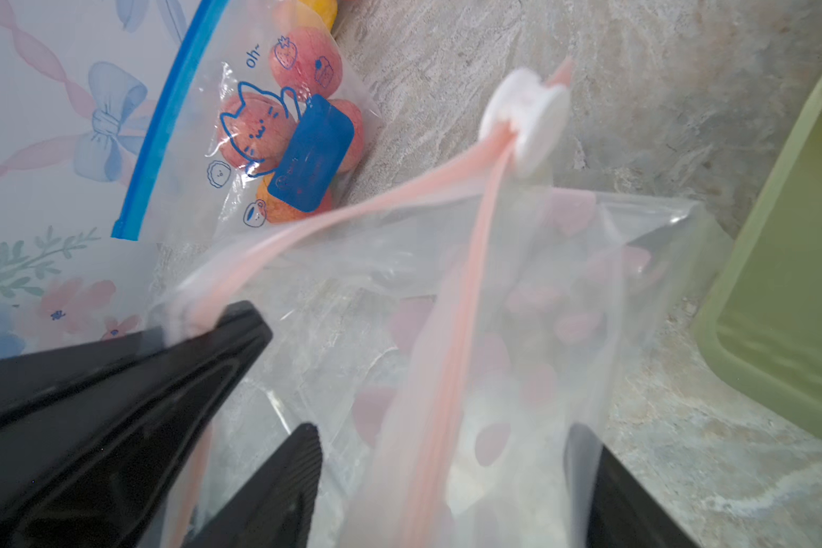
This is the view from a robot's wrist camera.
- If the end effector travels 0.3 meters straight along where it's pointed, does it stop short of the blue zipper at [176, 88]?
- No
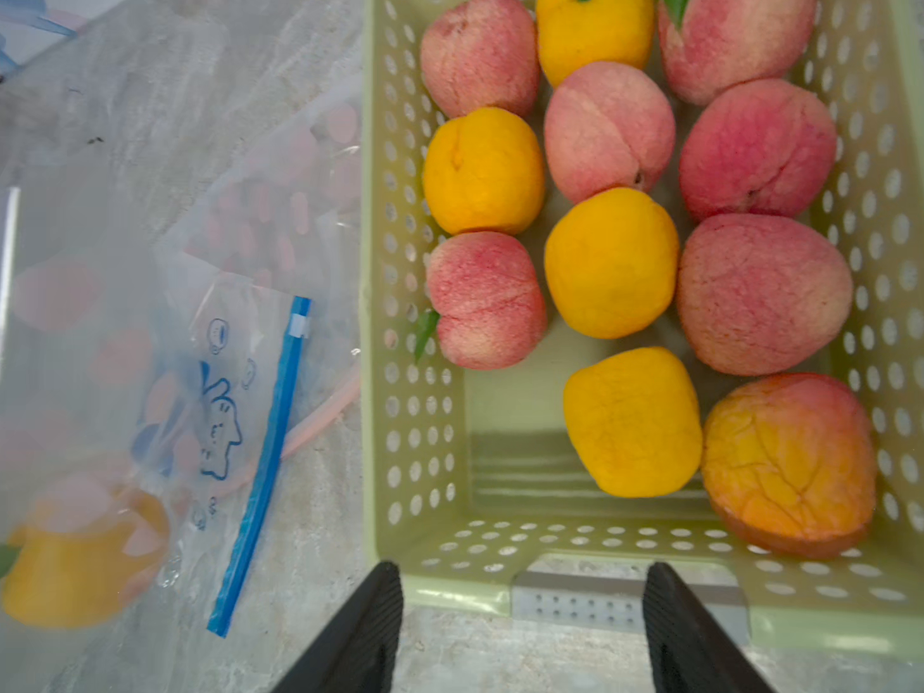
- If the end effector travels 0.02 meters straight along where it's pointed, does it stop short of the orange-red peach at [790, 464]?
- Yes
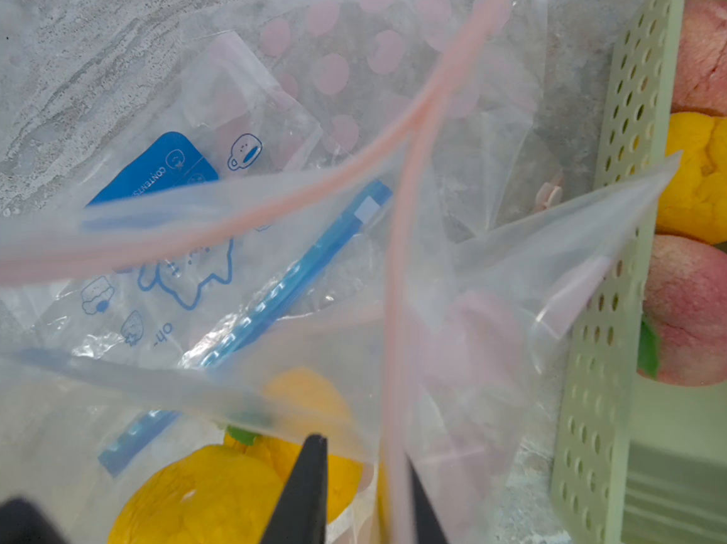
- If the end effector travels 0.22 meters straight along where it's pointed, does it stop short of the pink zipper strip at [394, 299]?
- No
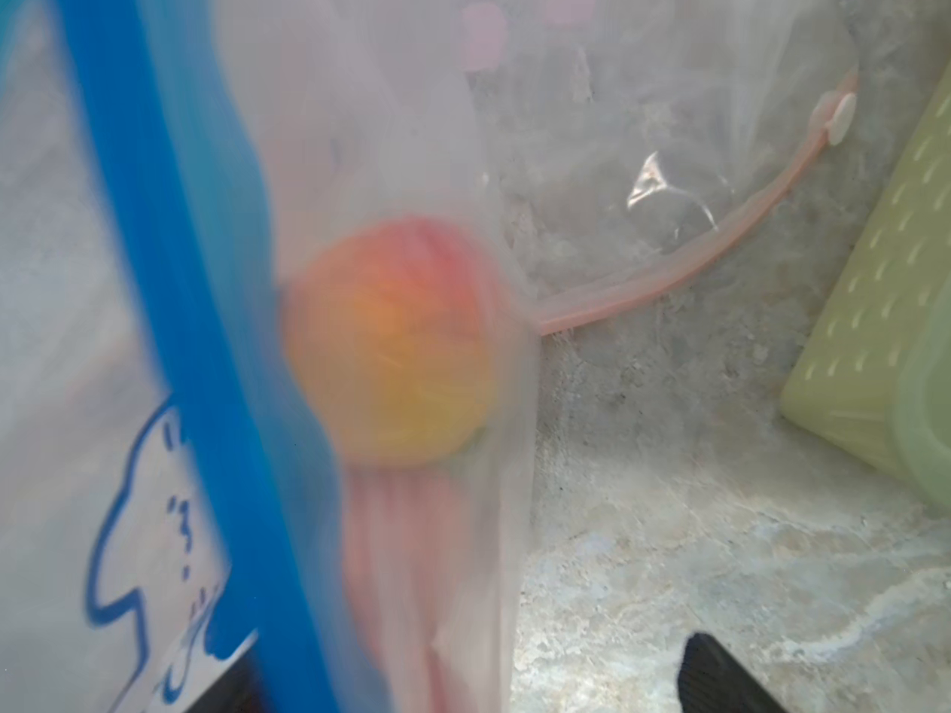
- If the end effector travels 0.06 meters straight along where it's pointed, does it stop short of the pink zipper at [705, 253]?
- Yes
